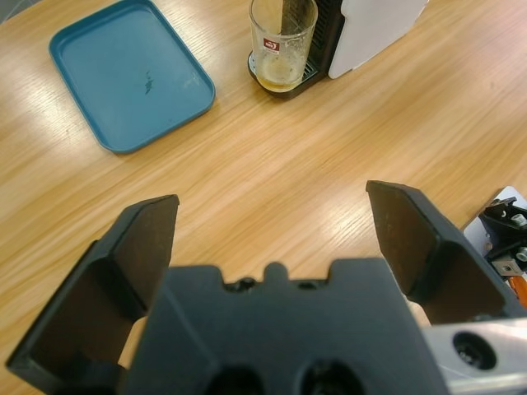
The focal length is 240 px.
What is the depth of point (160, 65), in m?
0.356
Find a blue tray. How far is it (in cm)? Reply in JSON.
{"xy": [131, 73], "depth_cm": 35.1}
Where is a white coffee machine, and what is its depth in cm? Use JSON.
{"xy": [370, 34], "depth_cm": 31.8}
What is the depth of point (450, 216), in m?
0.327
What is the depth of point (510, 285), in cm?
29.5
